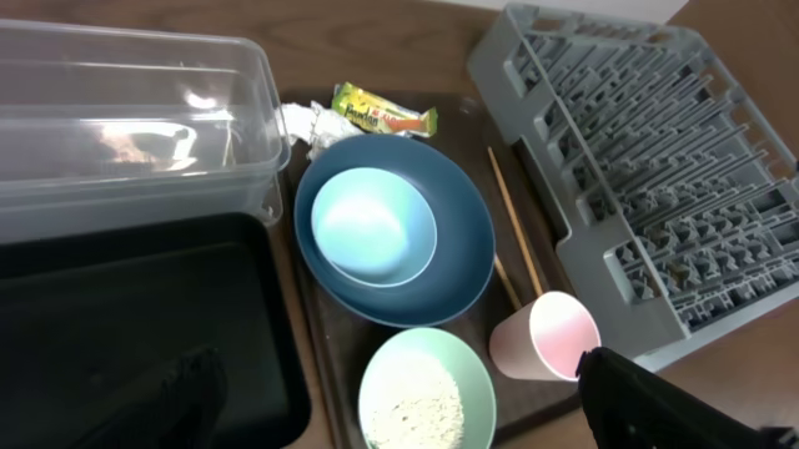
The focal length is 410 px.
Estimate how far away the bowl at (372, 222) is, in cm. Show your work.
True span: about 12.3 cm
Opposite edges: (324, 183), (423, 270)
Span in pixels = sqrt((423 - 324)^2 + (270 - 183)^2) = 132 px
Depth = focal length * true span / span in pixels = 410 * 12.3 / 132 = 38.2 cm
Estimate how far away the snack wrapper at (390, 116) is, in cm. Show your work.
True span: about 13.0 cm
Opposite edges: (334, 99), (435, 130)
Span in pixels = sqrt((435 - 334)^2 + (130 - 99)^2) = 106 px
Depth = focal length * true span / span in pixels = 410 * 13.0 / 106 = 50.3 cm
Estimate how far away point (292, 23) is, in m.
0.52
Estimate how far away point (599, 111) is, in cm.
64.9
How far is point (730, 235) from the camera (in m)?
0.61
